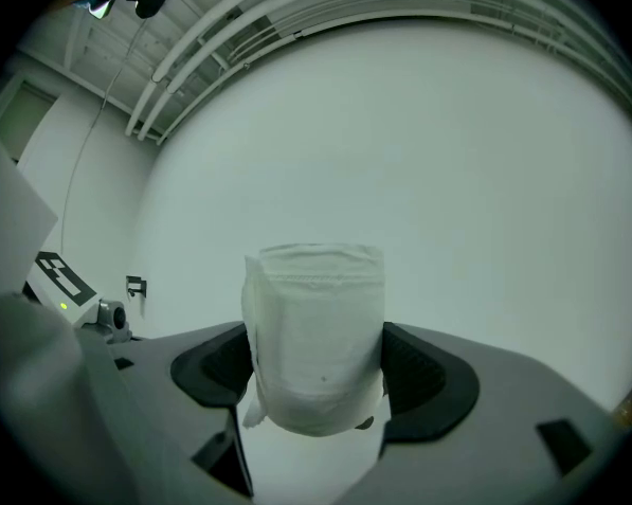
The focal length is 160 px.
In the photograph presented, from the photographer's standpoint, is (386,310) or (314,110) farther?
(314,110)

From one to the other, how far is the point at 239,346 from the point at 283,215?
0.952 feet

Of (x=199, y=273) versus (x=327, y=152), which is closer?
(x=327, y=152)

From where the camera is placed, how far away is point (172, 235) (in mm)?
554

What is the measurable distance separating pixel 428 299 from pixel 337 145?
341 mm

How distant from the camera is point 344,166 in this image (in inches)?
11.43

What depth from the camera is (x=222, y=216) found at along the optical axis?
411mm

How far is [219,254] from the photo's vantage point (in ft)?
1.28

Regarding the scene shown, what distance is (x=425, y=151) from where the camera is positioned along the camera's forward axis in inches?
9.10

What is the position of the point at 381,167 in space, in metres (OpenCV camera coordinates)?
(0.122, -0.156, 0.260)

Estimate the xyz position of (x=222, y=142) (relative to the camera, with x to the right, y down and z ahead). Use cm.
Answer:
(-38.6, -44.8, 51.9)

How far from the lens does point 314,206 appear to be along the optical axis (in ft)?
0.99

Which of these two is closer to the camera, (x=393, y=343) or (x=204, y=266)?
(x=393, y=343)

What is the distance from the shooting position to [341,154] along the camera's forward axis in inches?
11.74

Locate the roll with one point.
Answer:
(314, 337)

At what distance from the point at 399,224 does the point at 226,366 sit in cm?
26.6

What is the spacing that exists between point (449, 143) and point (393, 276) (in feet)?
0.92

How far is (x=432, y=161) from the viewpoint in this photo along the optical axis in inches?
8.82
